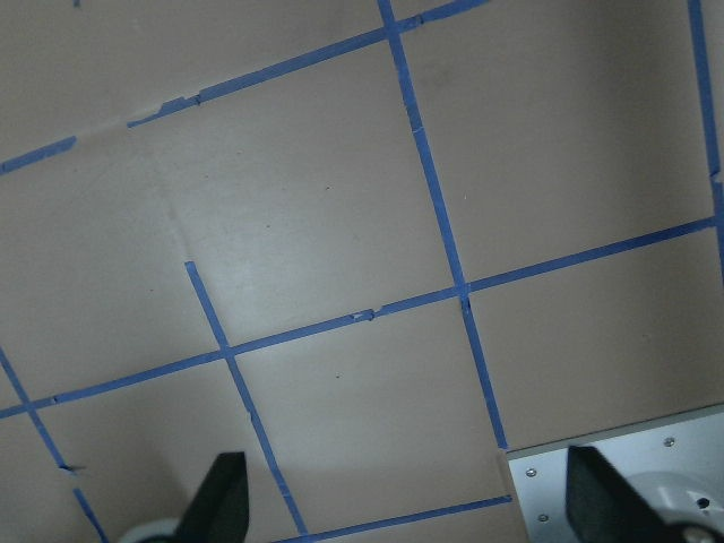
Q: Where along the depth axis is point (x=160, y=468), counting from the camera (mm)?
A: 592
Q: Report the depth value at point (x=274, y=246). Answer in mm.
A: 503
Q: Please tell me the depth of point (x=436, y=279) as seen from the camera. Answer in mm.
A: 504
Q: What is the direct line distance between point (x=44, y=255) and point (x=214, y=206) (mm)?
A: 184
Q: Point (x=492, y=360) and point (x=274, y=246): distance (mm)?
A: 243
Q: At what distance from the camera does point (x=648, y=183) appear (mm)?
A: 464
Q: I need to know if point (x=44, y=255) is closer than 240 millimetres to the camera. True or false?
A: false
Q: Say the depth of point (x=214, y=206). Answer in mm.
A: 495
